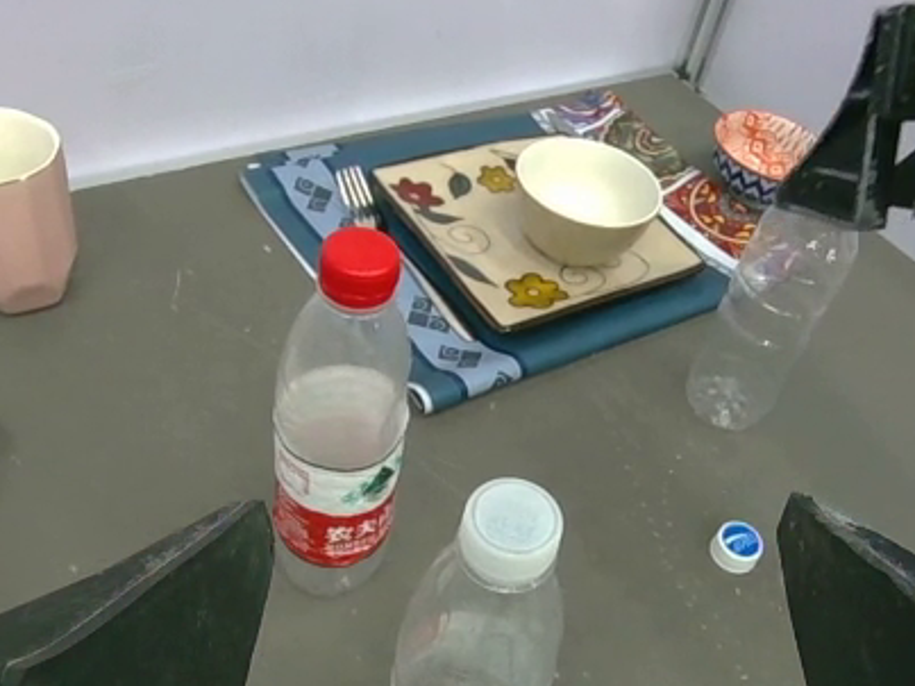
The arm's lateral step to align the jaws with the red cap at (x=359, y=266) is 0.06 metres to the left.
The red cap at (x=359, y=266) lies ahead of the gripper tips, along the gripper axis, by 0.18 metres.
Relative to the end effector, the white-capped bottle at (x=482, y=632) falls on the left.
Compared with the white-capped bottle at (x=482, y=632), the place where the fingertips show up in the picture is higher.
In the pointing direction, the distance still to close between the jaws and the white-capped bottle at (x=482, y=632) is 0.05 metres.
